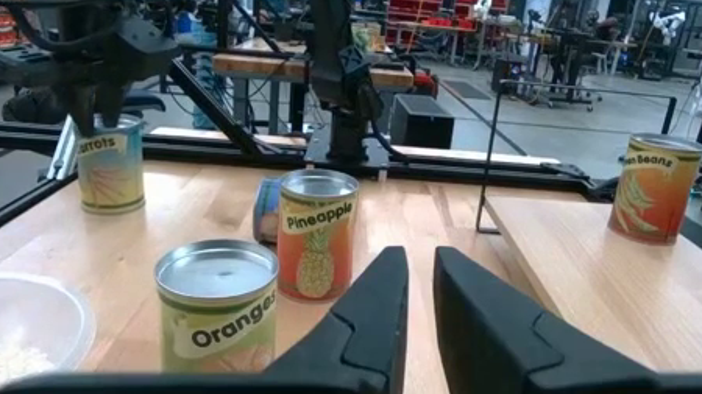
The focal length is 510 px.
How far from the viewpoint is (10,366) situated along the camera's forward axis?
0.32 meters

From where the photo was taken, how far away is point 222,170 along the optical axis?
74.2 centimetres

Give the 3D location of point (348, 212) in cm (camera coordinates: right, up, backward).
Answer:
(-0.1, -1.3, -42.0)

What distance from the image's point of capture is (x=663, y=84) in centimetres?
436.9

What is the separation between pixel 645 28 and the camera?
14.133ft

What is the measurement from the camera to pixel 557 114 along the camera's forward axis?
167.85 inches

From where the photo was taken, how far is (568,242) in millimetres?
478

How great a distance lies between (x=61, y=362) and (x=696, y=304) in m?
0.45

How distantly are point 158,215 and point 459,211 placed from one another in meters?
0.37

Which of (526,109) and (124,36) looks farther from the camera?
(526,109)

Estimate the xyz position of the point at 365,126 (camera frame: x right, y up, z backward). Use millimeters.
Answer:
(23, 104, -745)

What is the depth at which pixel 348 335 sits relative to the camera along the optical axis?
0.07 meters

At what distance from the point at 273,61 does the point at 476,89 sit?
268.1 centimetres

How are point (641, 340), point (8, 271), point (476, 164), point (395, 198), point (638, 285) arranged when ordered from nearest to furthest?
point (641, 340)
point (638, 285)
point (8, 271)
point (395, 198)
point (476, 164)

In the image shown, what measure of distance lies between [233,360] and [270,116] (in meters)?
2.05

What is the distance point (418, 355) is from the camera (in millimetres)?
379

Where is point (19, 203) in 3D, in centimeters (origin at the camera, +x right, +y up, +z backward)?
(-36.8, -0.7, -57.9)

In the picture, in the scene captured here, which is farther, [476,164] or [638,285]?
[476,164]

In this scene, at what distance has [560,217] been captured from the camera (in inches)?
21.16

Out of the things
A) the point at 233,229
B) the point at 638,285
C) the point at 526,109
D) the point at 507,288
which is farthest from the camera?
the point at 526,109

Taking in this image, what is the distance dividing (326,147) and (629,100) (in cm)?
506.6

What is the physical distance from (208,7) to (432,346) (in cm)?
207.7
